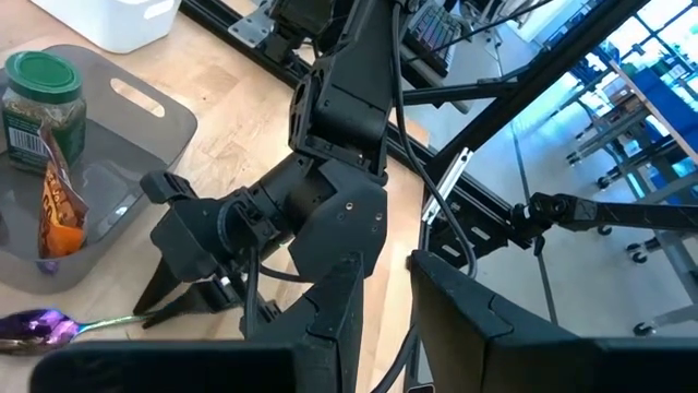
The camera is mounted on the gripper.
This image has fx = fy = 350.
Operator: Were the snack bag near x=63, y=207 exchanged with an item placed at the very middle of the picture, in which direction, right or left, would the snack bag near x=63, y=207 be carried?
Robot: right
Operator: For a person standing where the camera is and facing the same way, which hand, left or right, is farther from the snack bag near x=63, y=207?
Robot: right
